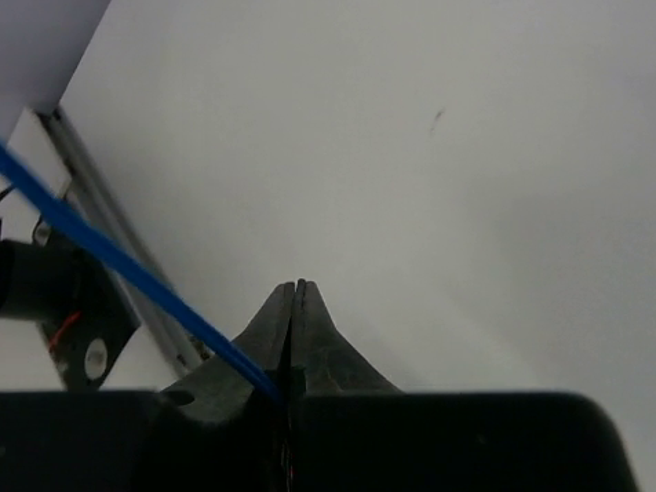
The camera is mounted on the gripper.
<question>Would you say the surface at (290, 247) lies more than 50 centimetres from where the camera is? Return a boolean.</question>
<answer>false</answer>
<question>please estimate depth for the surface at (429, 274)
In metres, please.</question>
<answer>0.251 metres</answer>
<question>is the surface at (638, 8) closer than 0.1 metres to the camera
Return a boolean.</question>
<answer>false</answer>
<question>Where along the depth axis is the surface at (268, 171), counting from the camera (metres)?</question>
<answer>0.335 metres</answer>
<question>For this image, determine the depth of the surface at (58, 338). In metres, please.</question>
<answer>0.442 metres</answer>
